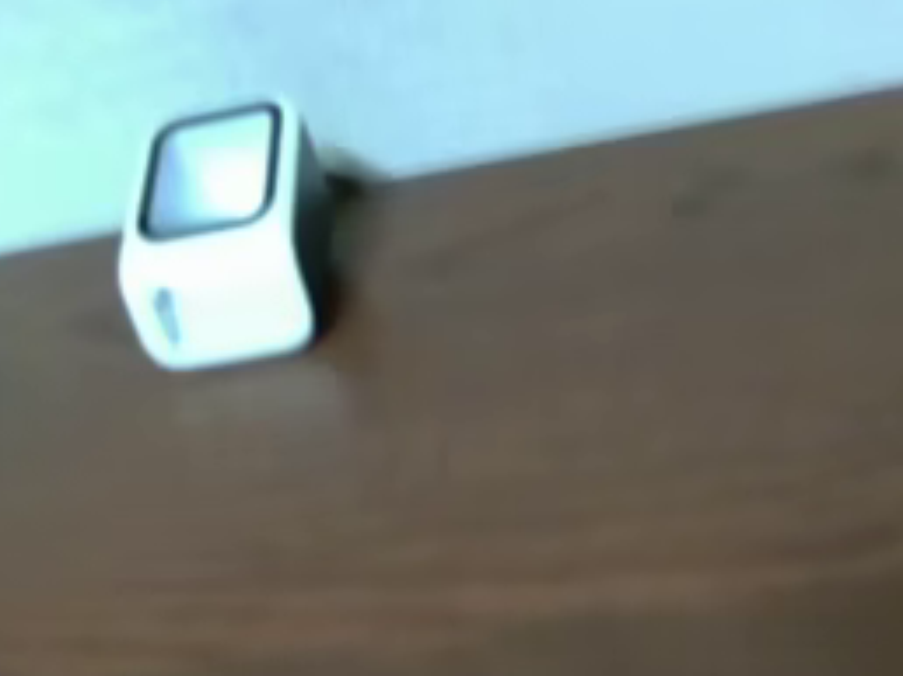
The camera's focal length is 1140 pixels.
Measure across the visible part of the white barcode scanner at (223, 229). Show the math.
True span ~ 12.6 cm
Edges: (202, 117), (247, 358)
Apparent span = sqrt((247 - 202)**2 + (358 - 117)**2) = 245 px
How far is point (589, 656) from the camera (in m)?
0.375
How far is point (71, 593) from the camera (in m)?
0.452
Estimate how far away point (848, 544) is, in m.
0.388
